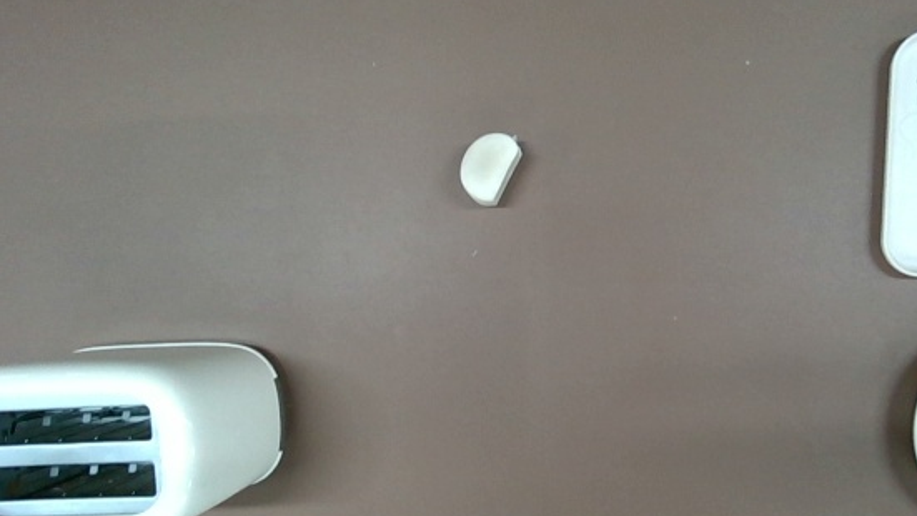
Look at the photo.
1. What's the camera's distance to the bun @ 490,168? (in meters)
0.570
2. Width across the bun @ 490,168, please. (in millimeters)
44
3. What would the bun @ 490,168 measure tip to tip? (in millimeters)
65
